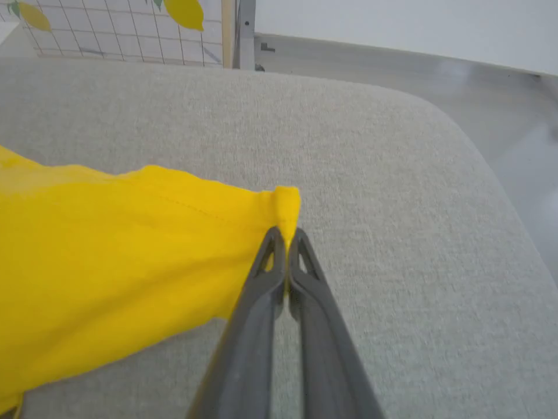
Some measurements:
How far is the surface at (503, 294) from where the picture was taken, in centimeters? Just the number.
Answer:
17
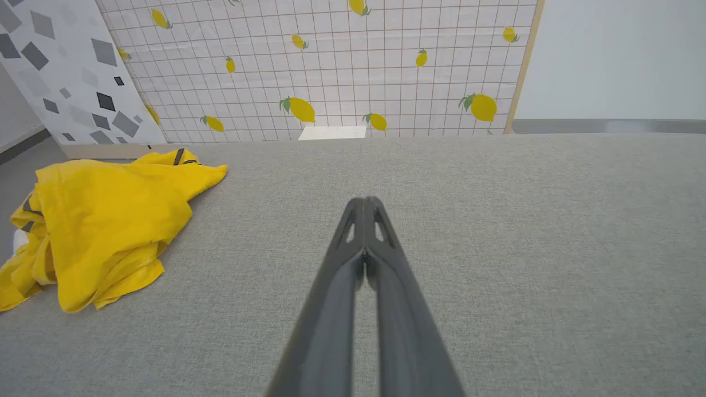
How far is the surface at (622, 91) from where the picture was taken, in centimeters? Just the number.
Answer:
94
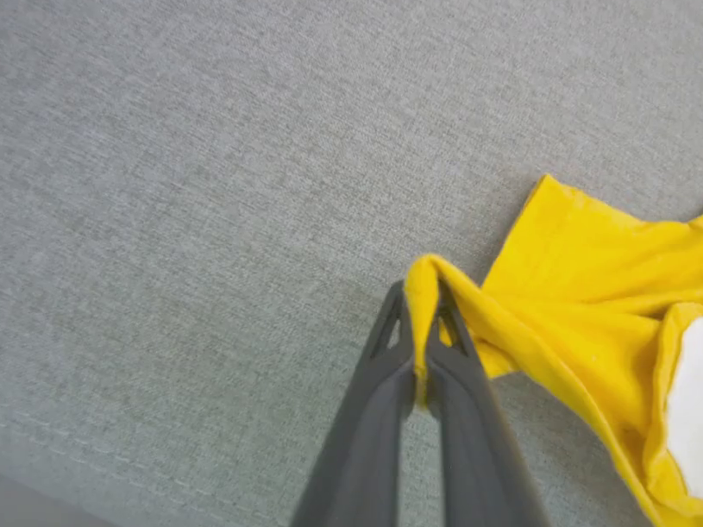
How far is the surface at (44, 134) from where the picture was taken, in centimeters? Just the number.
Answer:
14
